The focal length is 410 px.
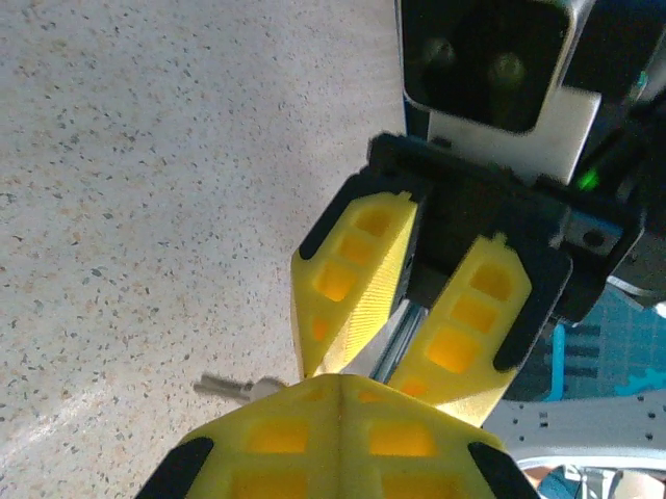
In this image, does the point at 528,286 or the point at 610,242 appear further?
the point at 610,242

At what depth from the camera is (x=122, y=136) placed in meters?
0.192

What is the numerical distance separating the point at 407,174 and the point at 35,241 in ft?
0.478

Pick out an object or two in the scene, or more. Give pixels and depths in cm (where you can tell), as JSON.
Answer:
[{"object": "key", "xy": [234, 388]}, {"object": "tabletop", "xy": [157, 156], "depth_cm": 21.1}]

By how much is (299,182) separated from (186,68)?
0.137 m

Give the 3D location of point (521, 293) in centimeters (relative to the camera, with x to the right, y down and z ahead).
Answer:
(5.1, 1.2, 11.0)

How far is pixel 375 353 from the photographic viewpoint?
0.525 m

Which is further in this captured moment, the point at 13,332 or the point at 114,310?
the point at 114,310

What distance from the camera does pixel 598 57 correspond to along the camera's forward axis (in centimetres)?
9.9

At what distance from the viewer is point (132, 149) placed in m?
0.198

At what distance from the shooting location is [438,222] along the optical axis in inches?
5.90

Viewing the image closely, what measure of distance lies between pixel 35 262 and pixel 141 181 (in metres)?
0.063

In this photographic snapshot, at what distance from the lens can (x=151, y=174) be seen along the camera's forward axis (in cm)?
20.8

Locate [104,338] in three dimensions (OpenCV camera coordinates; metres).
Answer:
(-0.104, 0.041, 0.184)

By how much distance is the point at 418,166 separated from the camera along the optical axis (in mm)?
142

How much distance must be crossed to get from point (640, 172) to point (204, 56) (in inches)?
9.37

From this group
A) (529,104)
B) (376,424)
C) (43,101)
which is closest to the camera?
(376,424)

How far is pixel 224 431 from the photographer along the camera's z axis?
0.065 meters
